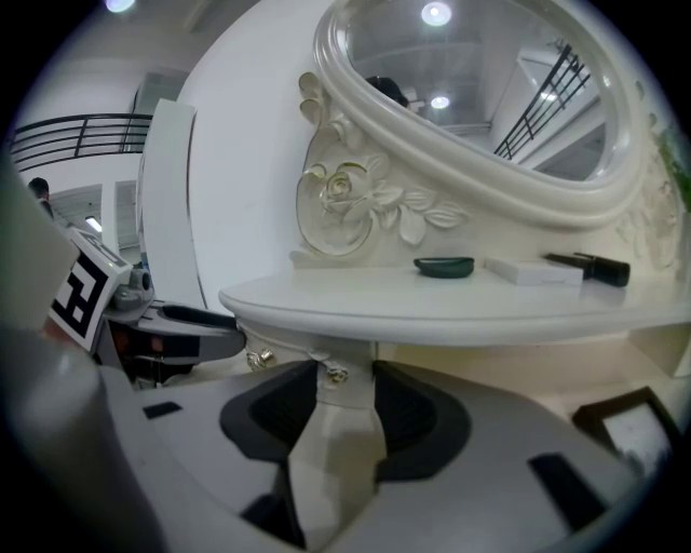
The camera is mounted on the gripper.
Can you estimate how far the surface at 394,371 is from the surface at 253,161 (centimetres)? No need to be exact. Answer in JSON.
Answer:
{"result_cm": 49}
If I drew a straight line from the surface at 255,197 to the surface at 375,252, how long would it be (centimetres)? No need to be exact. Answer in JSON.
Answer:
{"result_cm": 34}
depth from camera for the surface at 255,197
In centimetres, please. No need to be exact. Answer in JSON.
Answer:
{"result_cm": 34}
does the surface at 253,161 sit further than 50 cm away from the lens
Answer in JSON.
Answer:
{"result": false}
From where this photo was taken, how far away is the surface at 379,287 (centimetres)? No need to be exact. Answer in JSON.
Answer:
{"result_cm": 12}
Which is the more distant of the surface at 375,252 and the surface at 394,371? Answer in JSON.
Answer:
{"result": "surface at 375,252"}
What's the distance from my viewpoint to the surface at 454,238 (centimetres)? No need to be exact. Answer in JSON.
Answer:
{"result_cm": 15}
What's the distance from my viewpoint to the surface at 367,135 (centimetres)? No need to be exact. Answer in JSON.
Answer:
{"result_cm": 15}
